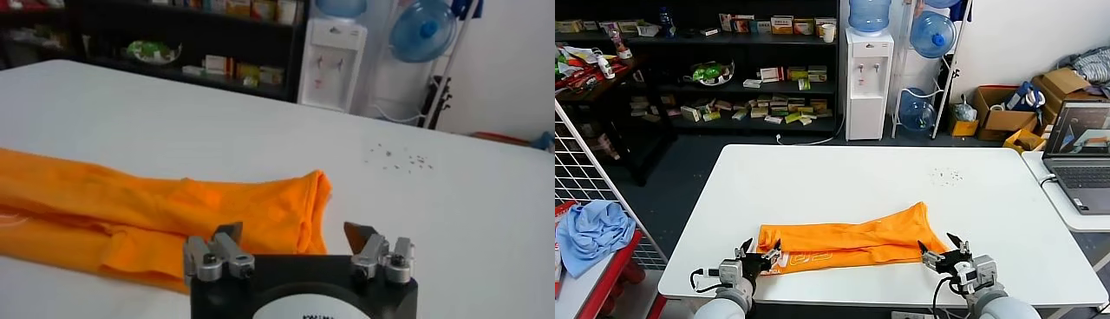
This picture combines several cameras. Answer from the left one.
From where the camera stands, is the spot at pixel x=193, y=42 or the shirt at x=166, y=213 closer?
the shirt at x=166, y=213
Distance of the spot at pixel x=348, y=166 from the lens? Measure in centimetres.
about 44.9 centimetres
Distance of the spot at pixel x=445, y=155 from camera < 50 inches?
yes
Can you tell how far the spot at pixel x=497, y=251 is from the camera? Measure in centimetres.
about 32.7 centimetres
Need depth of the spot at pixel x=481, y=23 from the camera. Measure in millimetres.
about 1569 millimetres
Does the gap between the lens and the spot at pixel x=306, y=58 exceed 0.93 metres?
yes
